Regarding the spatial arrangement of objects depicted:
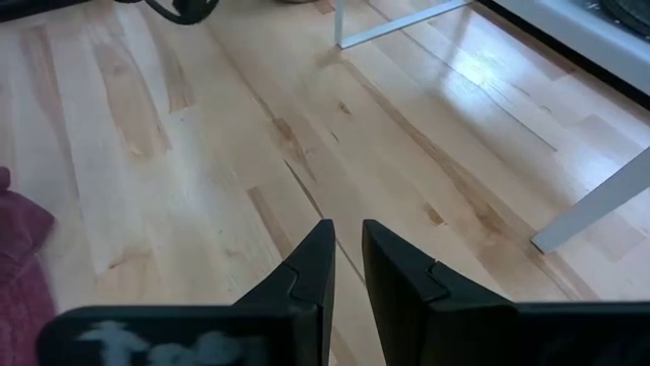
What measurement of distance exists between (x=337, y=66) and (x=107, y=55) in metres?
0.283

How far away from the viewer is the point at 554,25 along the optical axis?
0.177 metres

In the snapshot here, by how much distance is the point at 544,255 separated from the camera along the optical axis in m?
0.258

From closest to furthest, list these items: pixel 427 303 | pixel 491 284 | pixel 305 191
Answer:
pixel 427 303, pixel 491 284, pixel 305 191

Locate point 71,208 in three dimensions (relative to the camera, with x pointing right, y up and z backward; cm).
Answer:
(-21.8, -2.4, -28.3)

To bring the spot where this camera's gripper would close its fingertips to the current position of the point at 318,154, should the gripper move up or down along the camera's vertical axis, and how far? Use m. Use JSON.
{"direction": "up", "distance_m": 0.044}

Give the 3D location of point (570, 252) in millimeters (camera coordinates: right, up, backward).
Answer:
(196, -56, -259)

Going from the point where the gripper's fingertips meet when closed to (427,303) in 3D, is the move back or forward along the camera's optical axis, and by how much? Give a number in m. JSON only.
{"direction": "back", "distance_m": 0.048}

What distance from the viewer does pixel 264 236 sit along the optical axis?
0.269 m

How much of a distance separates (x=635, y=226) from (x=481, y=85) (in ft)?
0.625

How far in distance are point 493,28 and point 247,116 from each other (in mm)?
338

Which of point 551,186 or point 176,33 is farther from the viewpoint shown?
point 176,33

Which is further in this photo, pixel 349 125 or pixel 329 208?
pixel 349 125

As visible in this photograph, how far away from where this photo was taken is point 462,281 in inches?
2.64

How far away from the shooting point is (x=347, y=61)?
390mm

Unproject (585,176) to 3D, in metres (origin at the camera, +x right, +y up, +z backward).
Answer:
(0.240, 0.005, -0.299)

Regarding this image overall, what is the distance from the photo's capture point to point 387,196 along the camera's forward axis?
289mm

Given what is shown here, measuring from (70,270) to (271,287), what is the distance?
269 millimetres

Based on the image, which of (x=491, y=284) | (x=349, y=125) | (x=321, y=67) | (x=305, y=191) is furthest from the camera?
(x=321, y=67)

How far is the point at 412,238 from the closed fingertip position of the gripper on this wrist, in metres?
0.172

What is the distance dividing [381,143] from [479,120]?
4.28 inches

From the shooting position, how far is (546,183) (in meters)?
0.295

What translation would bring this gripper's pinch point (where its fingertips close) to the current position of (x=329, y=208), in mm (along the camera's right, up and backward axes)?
(-5, -5, -173)

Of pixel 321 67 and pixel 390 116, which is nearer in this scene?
pixel 390 116

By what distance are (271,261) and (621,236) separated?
0.283m

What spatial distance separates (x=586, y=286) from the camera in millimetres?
244

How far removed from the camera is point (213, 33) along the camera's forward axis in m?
0.424
